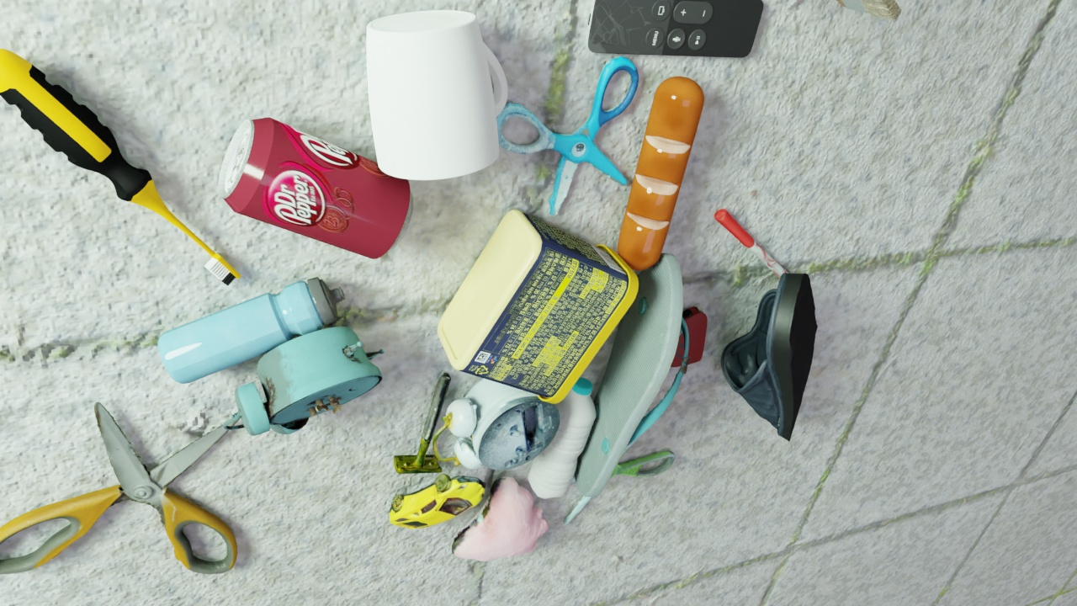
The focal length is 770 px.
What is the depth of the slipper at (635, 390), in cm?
71.9
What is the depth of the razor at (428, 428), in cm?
69.6
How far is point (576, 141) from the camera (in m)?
0.587
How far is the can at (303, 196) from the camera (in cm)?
50.8
